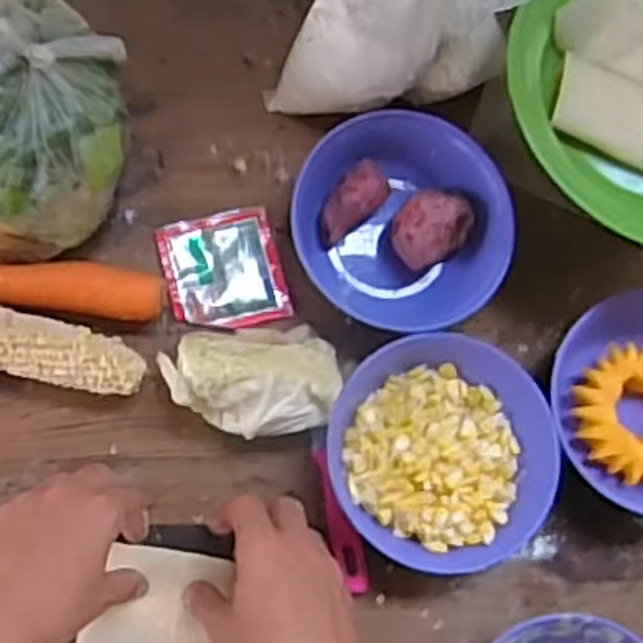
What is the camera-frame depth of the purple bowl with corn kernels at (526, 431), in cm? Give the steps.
Opposite edges: (443, 332), (443, 576)
True size across the line of sight: about 15.9 cm
Apparent size = 576 - 332 = 244 px
Focal length: about 920 px
Depth = focal length * true size / apparent size = 920 * 15.9 / 244 = 60.0 cm
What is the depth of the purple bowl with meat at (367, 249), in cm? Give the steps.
Opposite edges: (289, 221), (516, 221)
True size across the line of sight: about 15.2 cm
Apparent size = 516 - 289 = 227 px
Depth = focal length * true size / apparent size = 920 * 15.2 / 227 = 61.6 cm
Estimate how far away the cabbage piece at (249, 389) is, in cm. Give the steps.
Opposite edges: (166, 386), (342, 376)
True size across the line of sight: about 11.1 cm
Apparent size = sqrt((342 - 166)^2 + (386 - 376)^2) = 176 px
Depth = focal length * true size / apparent size = 920 * 11.1 / 176 = 58.0 cm
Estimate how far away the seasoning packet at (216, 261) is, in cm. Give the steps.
Opposite edges: (211, 215), (239, 329)
True size across the line of sight: about 8.0 cm
Apparent size = sqrt((239 - 211)^2 + (329 - 215)^2) = 117 px
Depth = focal length * true size / apparent size = 920 * 8.0 / 117 = 62.9 cm
